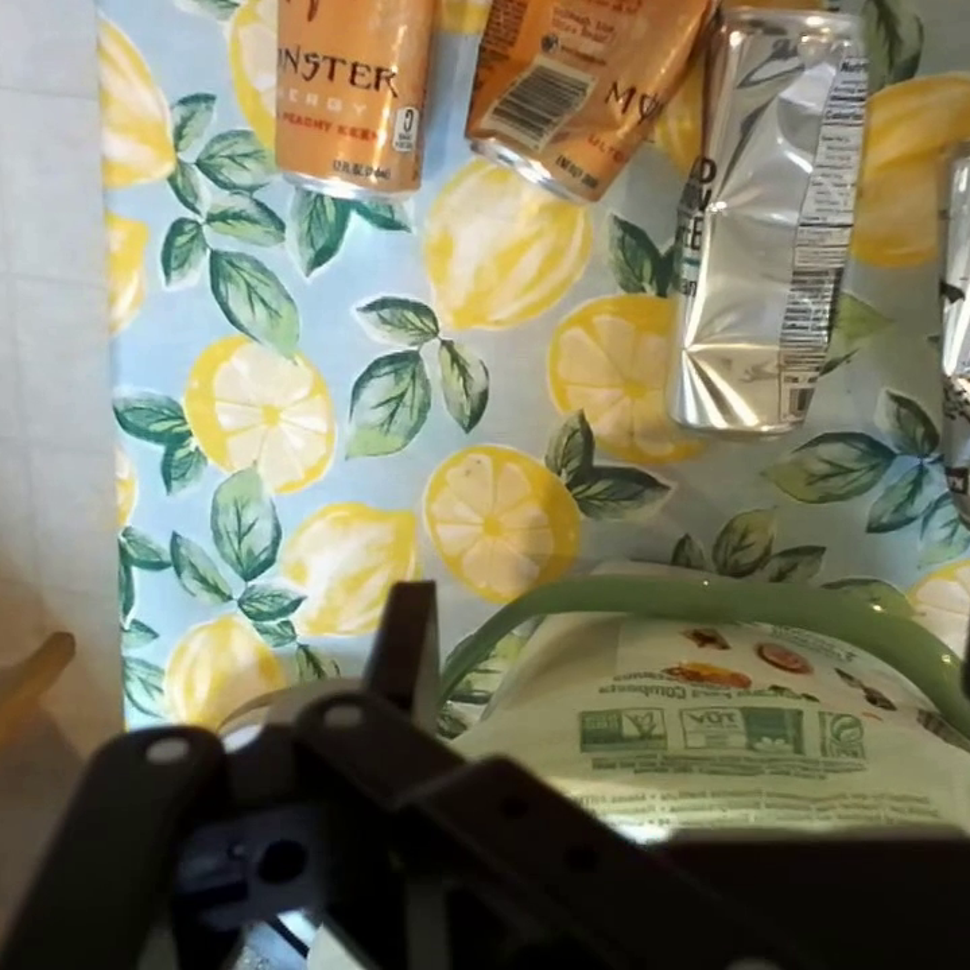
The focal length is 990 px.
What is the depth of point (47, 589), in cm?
140.6
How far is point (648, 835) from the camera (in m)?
0.262
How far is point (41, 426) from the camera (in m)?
1.310
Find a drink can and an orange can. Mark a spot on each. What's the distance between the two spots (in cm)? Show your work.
Drink can: at (586, 58), depth ≈ 34.8 cm
Orange can: at (352, 42), depth ≈ 34.7 cm
Gap across the image ≈ 8.2 cm
Depth gap = 34.8 - 34.7 = 0.1 cm
Straight-line distance = sqrt(gap across the image^2 + depth gap^2) = sqrt(8.2^2 + 0.1^2) = 8.2 cm
